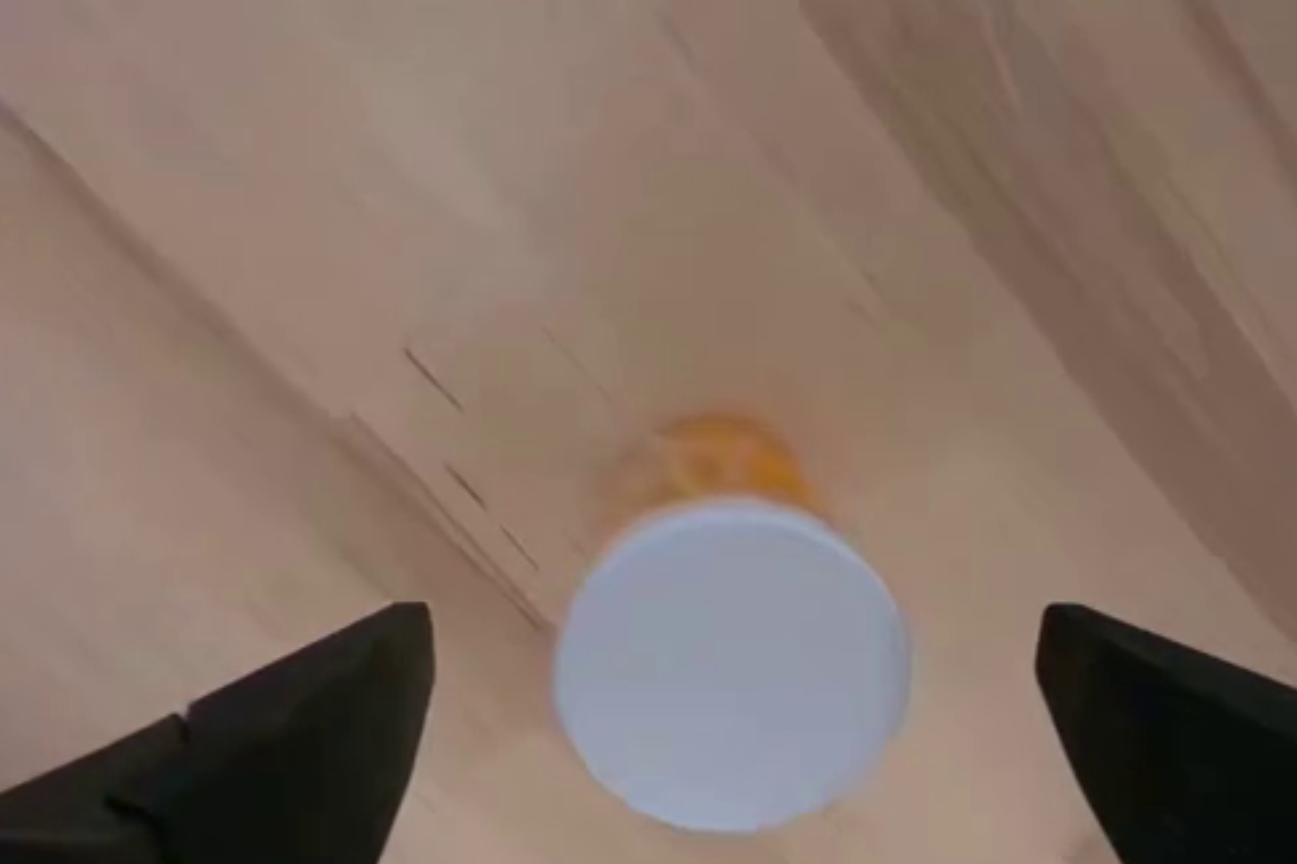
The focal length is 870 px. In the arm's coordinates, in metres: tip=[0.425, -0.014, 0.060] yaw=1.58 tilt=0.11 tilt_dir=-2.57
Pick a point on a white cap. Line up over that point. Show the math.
White cap: pixel (734, 645)
Going straight down, the gripper lands at: (749, 635)
Error right in the picture: about -0.002 m
Error up in the picture: about 0.000 m
Picture right, in the arm's axes = (cos(yaw), sin(yaw)) = (cos(1.58), sin(1.58)) = (-0.009, 1.000)
Picture up, in the arm's axes = (-sin(yaw), cos(yaw)) = (-1.000, -0.009)
Move = error right * picture right + error up * picture up = -0.002 * (-0.009, 1.000) + 0.000 * (-1.000, -0.009) = (0.000, -0.002) m
Goal = tip + move = (0.425, -0.014) + (0.000, -0.002) = (0.425, -0.016) m
Distance to move = sqrt(0.000^2 + (-0.002)^2) = 0.002 m
Lined up already (within 0.02 m)? 0.002 < 0.02, so yes
